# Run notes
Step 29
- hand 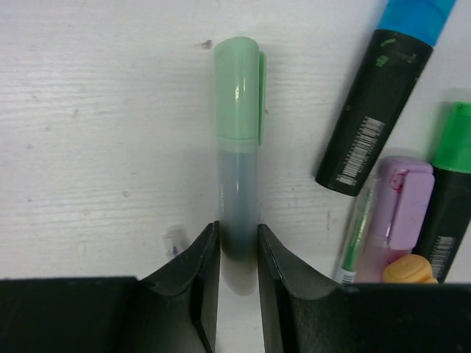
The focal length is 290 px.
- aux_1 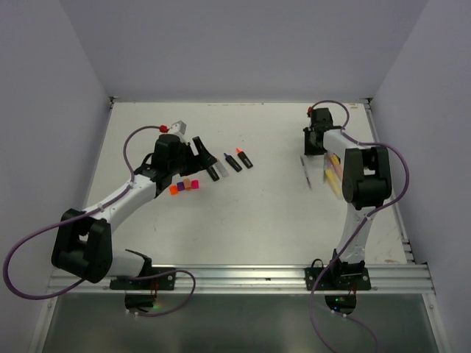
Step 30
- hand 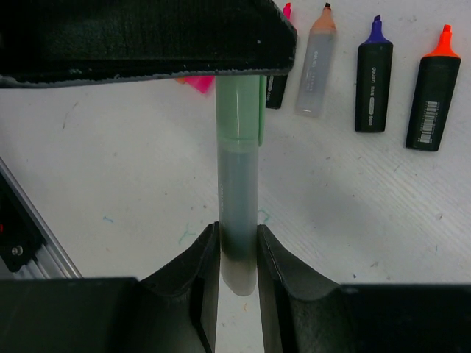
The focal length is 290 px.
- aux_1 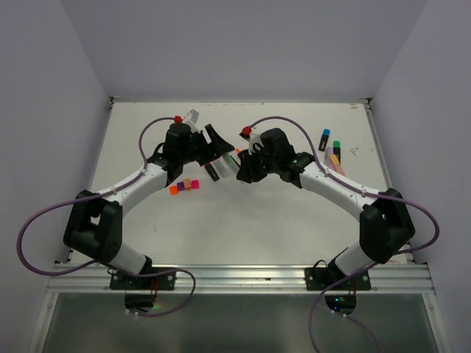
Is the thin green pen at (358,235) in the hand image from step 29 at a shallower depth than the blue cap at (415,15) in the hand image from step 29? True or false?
false

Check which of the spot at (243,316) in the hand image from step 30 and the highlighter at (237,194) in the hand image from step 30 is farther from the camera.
That would be the spot at (243,316) in the hand image from step 30.

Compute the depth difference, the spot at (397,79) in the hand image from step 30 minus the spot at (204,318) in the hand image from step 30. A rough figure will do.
16 centimetres more distance.

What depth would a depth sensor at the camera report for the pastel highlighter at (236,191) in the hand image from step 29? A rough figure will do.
Maybe 13 centimetres.

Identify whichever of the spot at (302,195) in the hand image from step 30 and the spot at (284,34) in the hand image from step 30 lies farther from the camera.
The spot at (302,195) in the hand image from step 30, it's more distant.

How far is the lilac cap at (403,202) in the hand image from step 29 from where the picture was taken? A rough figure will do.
Estimated at 14 centimetres.

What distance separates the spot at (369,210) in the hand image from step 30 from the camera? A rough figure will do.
Close to 25 centimetres.

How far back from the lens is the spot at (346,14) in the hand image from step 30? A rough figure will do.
That's 26 centimetres.

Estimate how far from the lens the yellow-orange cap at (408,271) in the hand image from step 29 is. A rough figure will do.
Looks like 14 centimetres.

